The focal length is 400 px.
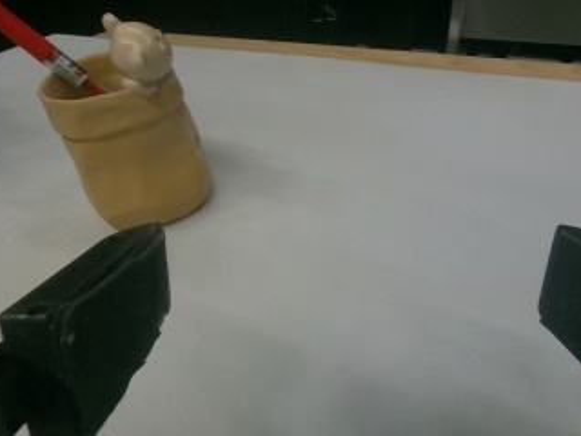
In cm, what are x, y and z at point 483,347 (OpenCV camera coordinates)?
(7.6, 5.1, 15.1)

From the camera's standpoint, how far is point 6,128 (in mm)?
365

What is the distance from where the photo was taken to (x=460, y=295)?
171 millimetres

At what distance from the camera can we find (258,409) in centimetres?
14.5

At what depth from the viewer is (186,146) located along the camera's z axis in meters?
0.22

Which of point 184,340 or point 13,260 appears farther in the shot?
point 13,260

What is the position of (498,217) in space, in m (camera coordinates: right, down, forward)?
(0.111, -0.001, 0.205)

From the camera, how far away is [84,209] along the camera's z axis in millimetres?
254

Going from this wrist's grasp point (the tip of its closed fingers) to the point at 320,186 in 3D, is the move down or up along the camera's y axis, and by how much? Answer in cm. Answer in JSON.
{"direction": "up", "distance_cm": 2.6}

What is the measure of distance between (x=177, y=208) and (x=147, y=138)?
0.141 ft

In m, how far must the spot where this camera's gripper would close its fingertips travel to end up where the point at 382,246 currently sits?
0.09

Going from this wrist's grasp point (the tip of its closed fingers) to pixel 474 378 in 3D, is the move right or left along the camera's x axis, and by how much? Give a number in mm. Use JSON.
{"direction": "right", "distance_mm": 53}

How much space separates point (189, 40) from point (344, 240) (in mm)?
494

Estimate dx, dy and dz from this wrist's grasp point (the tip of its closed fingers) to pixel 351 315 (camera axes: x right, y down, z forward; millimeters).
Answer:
(11, 36, 59)

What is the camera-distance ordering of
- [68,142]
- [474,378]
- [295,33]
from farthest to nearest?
[295,33] → [68,142] → [474,378]

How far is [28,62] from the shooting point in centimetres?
51.6

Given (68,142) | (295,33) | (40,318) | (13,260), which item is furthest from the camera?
(295,33)

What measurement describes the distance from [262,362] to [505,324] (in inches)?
3.97

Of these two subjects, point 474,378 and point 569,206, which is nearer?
point 474,378

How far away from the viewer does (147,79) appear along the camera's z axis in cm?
18.5

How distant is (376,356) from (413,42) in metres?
1.75

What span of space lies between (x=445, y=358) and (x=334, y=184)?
125mm

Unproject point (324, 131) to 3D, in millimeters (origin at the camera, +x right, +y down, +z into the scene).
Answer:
(26, -65, 296)

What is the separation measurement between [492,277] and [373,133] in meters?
0.14

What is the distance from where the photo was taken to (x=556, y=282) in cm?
7.6

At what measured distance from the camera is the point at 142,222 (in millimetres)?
223

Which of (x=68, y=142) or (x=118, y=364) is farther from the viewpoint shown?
(x=68, y=142)
